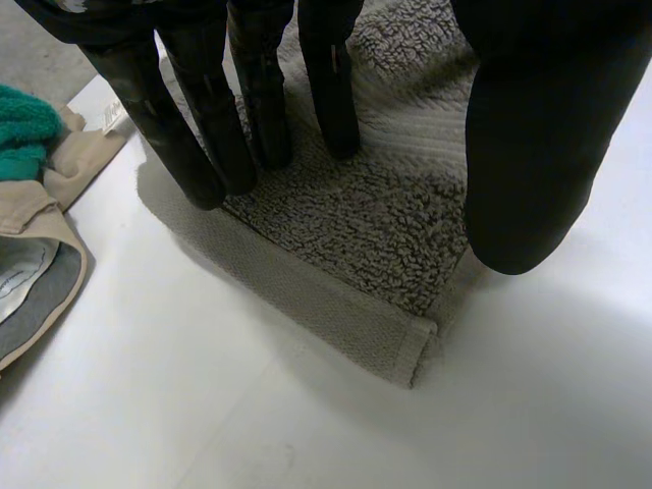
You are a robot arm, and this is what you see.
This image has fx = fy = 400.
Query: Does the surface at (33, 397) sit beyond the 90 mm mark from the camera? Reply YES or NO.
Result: YES.
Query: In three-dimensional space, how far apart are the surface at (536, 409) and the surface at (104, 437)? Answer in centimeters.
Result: Around 15.2 cm.
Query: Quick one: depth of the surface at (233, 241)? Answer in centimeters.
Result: The surface at (233, 241) sits about 16.9 cm away.
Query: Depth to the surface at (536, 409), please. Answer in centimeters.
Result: Roughly 9.7 cm.
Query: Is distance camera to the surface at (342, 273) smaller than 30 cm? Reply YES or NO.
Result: YES.
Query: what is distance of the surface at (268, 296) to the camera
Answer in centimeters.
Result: About 15.2 cm from the camera.
